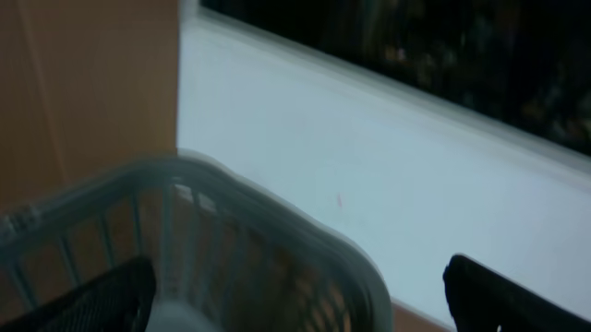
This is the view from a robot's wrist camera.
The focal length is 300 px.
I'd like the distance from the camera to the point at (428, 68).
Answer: 46.0cm
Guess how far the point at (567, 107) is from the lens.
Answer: 42.5cm
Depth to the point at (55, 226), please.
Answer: 24.6cm
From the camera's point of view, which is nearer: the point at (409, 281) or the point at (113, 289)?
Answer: The point at (113, 289)
